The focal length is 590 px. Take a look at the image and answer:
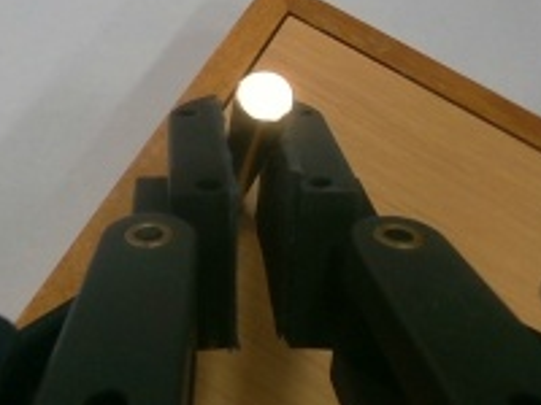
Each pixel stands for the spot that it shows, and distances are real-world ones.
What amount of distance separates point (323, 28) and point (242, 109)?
0.05m

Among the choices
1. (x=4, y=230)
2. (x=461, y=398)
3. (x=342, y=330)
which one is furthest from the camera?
(x=4, y=230)

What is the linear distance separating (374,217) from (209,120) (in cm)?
3.4

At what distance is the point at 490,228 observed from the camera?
133 mm

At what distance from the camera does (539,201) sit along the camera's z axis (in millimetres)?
142

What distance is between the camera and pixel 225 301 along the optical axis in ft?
0.27

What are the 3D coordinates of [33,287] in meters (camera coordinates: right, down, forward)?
(-0.048, 0.017, 0.114)

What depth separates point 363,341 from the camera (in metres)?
0.08

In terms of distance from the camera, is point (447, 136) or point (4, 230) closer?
point (4, 230)

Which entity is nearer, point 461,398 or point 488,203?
point 461,398

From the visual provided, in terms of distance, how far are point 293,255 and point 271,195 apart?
0.60 inches

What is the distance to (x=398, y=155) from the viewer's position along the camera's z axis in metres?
0.13

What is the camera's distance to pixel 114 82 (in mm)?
138

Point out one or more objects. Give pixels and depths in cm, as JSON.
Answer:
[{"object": "small round-headed metal pin", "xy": [263, 95], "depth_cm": 9.6}]

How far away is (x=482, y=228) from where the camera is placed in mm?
132

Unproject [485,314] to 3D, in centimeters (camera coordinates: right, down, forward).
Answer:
(2.2, 1.1, 6.5)

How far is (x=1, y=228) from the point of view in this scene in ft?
0.38

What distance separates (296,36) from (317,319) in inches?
2.93
